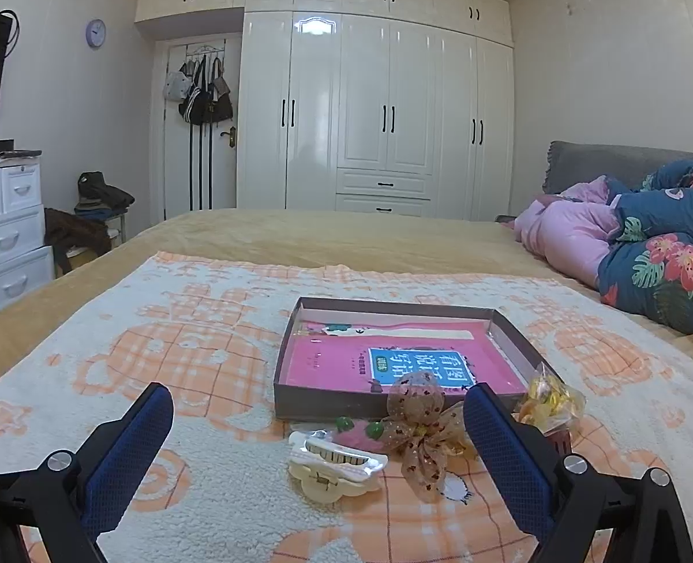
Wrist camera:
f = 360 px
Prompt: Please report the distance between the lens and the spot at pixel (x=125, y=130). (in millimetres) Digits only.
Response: 2361

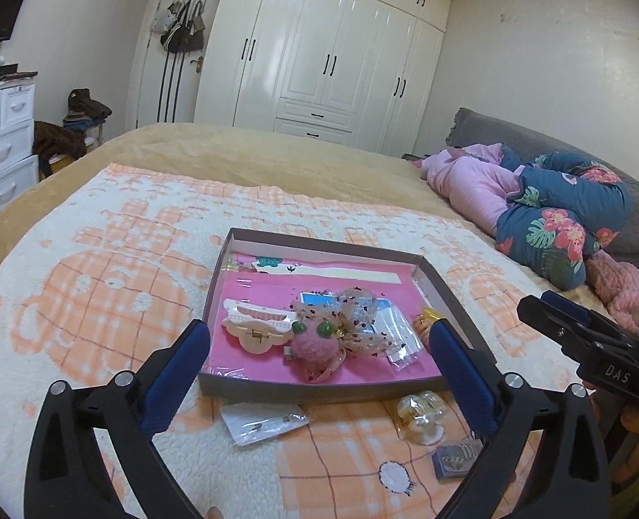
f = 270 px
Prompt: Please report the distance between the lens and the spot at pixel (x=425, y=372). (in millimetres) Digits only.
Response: 261

